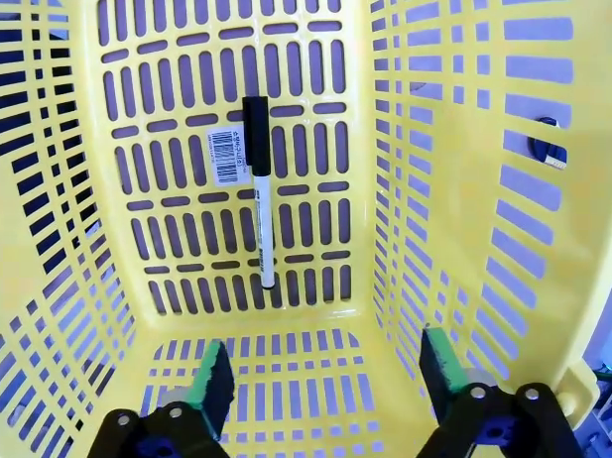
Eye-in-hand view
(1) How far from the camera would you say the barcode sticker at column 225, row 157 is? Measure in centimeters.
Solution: Approx. 22.9 cm
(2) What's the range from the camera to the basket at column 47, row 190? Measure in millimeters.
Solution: Approx. 168 mm
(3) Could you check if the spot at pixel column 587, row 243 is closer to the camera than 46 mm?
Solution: No
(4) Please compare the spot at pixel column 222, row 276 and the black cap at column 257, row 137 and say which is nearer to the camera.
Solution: The black cap at column 257, row 137
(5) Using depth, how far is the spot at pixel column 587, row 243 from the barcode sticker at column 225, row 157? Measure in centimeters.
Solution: Approx. 20.7 cm
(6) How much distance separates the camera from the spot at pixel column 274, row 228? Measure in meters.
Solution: Approx. 0.254 m
